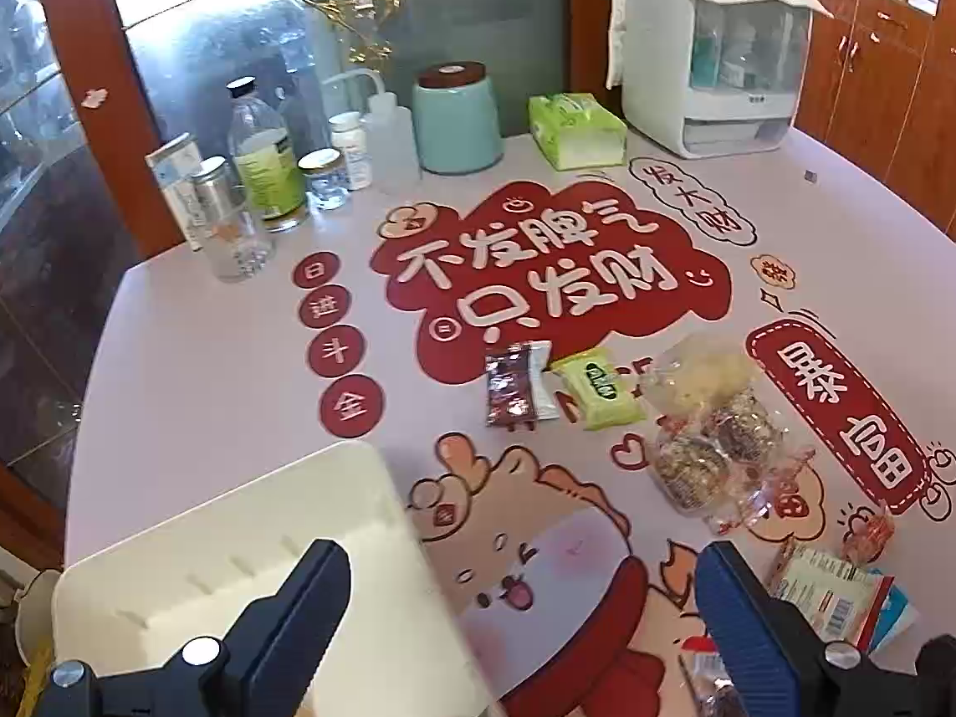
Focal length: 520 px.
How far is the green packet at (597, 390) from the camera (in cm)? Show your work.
Physical span ≈ 6.4 cm
Edges: (577, 354), (618, 426)
Span in the image = sqrt((618 - 577)^2 + (426 - 354)^2) = 83 px
Distance from the camera = focal length * physical span / span in the image = 520 * 6.4 / 83 = 40.1 cm
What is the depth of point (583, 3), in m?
0.56
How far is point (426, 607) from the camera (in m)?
0.30
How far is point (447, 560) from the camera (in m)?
0.32
